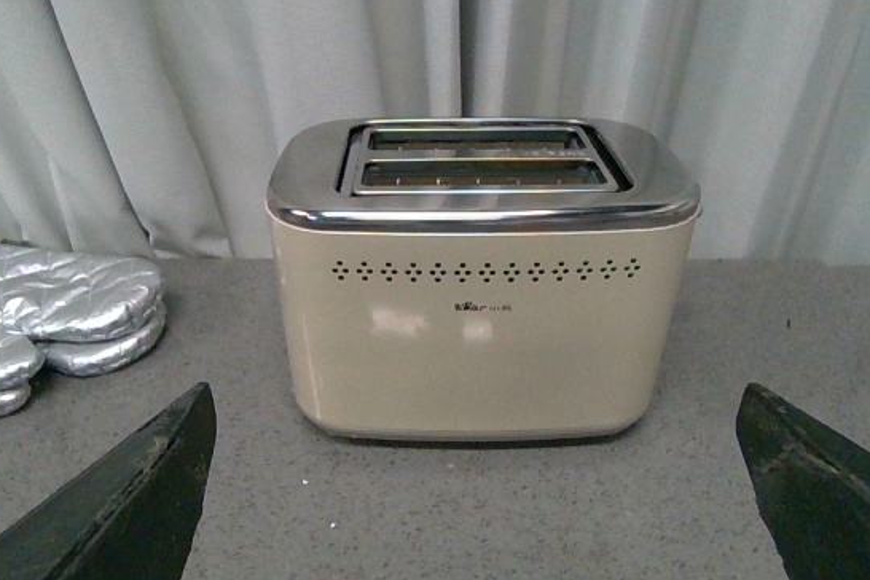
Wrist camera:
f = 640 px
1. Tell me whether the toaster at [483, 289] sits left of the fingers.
no
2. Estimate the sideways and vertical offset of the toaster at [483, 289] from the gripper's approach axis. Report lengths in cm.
3.1 cm right / 12.0 cm down
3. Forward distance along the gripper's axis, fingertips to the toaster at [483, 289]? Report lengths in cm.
about 21.8 cm
